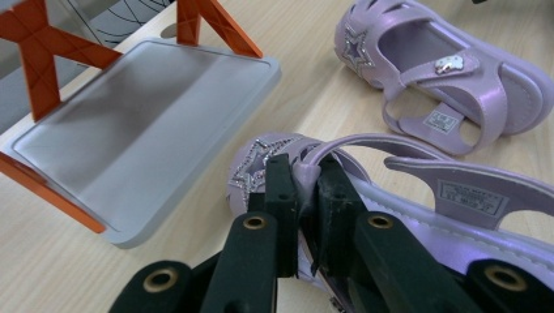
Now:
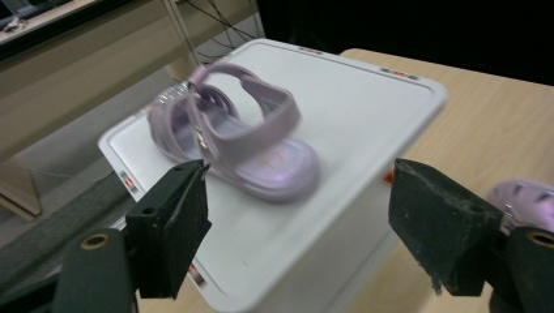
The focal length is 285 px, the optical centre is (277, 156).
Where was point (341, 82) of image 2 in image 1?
out of view
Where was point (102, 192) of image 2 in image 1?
hidden
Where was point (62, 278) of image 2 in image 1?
on the gripper
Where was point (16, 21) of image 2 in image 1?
out of view
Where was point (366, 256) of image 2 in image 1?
[222, 124]
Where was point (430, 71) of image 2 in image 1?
out of view
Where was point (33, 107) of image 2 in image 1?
out of view
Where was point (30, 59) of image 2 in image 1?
out of view
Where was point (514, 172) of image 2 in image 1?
hidden
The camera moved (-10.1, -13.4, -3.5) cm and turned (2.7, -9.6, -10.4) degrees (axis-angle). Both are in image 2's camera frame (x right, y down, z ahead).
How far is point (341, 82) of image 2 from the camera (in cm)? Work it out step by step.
Same point in image 1: out of view, so can't triangulate
Estimated depth ≈ 27.6 cm
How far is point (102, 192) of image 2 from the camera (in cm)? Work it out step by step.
Same point in image 1: hidden, so can't triangulate
Estimated depth ≈ 162.9 cm
